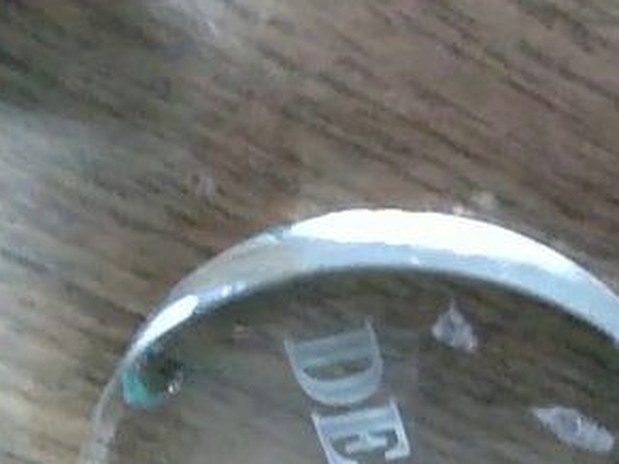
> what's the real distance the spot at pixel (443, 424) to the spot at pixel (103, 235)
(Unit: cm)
Estimated: 3.6 cm.
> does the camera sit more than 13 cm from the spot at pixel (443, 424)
no
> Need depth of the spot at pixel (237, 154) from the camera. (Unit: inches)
I'd say 2.8 in.
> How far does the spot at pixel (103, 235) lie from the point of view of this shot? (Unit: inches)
Around 3.0 in.
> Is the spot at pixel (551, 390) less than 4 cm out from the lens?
no
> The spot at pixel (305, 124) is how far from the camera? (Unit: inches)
That's 2.7 in.
